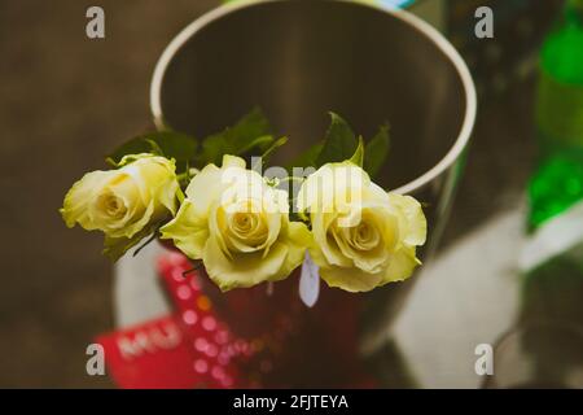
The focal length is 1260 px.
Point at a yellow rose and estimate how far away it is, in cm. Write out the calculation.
Pixel: (237, 227)
Endpoints: (187, 189), (294, 267)
Size in pixels = √((294 - 187)² + (267 - 189)²) = 132 px
Actual size ≈ 6.4 cm
Distance from the camera = focal length × actual size / size in pixels = 1260 × 6.4 / 132 = 61.1 cm
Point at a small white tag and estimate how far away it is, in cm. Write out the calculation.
Pixel: (308, 282)
Endpoints: (306, 252), (310, 306)
Size in pixels = √((310 - 306)² + (306 - 252)²) = 54 px
Actual size ≈ 3.1 cm
Distance from the camera = focal length × actual size / size in pixels = 1260 × 3.1 / 54 = 72.3 cm
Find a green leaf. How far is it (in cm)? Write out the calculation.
Pixel: (160, 147)
Endpoints: (108, 156), (197, 144)
Size in pixels = √((197 - 108)² + (156 - 144)²) = 90 px
Actual size ≈ 5.1 cm
Distance from the camera = focal length × actual size / size in pixels = 1260 × 5.1 / 90 = 71.4 cm
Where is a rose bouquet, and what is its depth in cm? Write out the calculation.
Pixel: (255, 205)
Endpoints: (74, 187), (424, 223)
Size in pixels = √((424 - 74)² + (223 - 187)²) = 352 px
Actual size ≈ 17.2 cm
Distance from the camera = focal length × actual size / size in pixels = 1260 × 17.2 / 352 = 61.6 cm
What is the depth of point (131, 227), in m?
0.625
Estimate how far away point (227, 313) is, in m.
0.787
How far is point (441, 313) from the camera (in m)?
0.882
